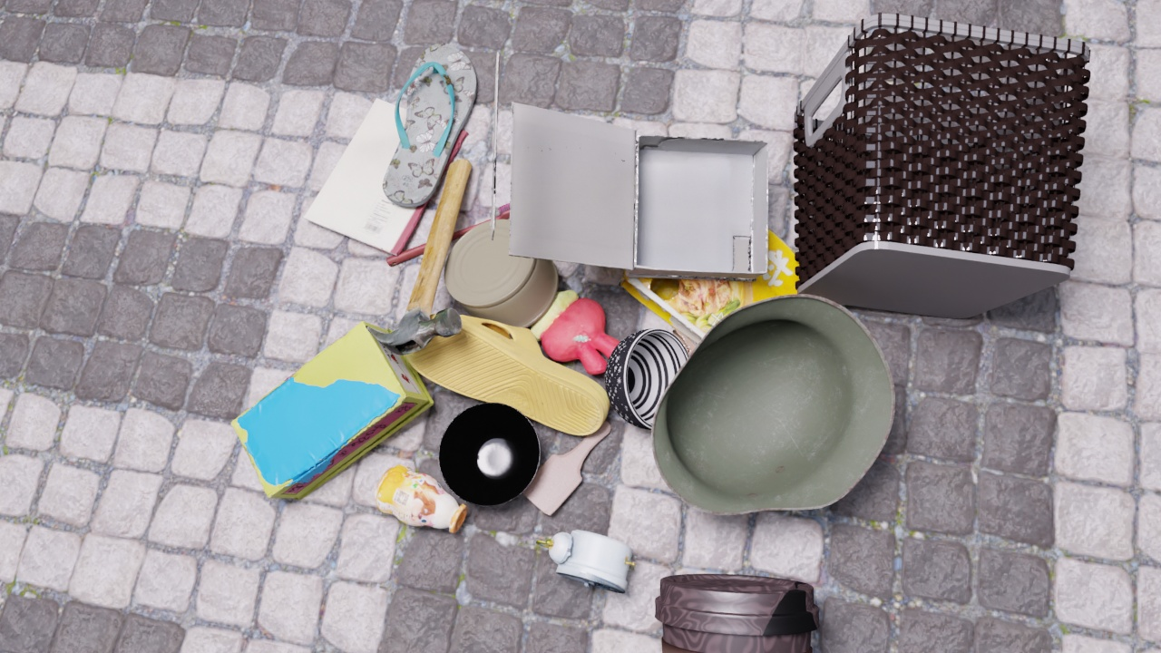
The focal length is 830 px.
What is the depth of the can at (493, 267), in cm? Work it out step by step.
Edges: (458, 239), (539, 318)
Actual size parallel to the image plane ≈ 14.2 cm
Size in the image = √((539 − 458)² + (318 − 239)²) = 113 px
Distance = focal length × actual size / size in the image = 830 × 14.2 / 113 = 104.3 cm
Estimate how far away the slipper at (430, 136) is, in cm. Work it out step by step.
Edges: (460, 49), (391, 202)
Actual size parallel to the image plane ≈ 23.1 cm
Size in the image = √((460 − 391)² + (202 − 49)²) = 168 px
Distance = focal length × actual size / size in the image = 830 × 23.1 / 168 = 114.1 cm
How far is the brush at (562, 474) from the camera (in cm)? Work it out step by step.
Edges: (606, 422), (534, 505)
Actual size parallel to the image plane ≈ 13.6 cm
Size in the image = √((606 − 534)² + (505 − 422)²) = 110 px
Distance = focal length × actual size / size in the image = 830 × 13.6 / 110 = 102.6 cm
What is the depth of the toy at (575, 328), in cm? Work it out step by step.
Edges: (531, 327), (607, 365)
Actual size parallel to the image plane ≈ 10.6 cm
Size in the image = √((607 − 531)² + (365 − 327)²) = 85 px
Distance = focal length × actual size / size in the image = 830 × 10.6 / 85 = 103.5 cm
